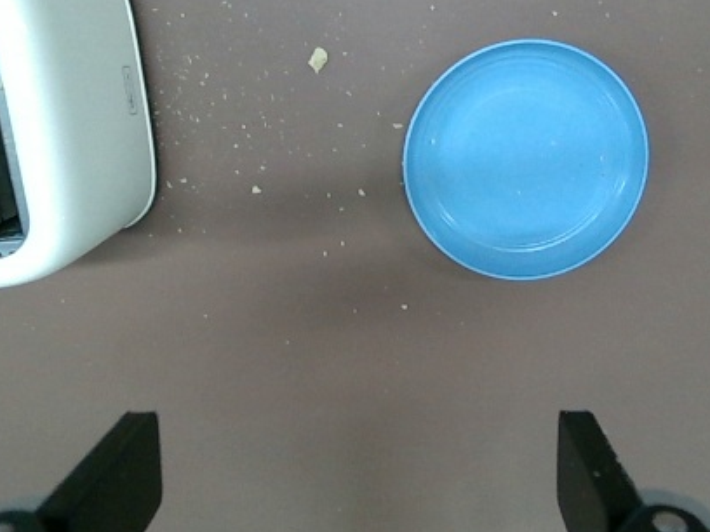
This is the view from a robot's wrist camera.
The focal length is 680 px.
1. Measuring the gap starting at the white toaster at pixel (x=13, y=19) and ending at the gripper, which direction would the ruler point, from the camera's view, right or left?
right
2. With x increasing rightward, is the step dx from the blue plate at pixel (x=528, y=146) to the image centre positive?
no
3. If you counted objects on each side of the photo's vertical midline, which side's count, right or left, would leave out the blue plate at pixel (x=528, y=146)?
left
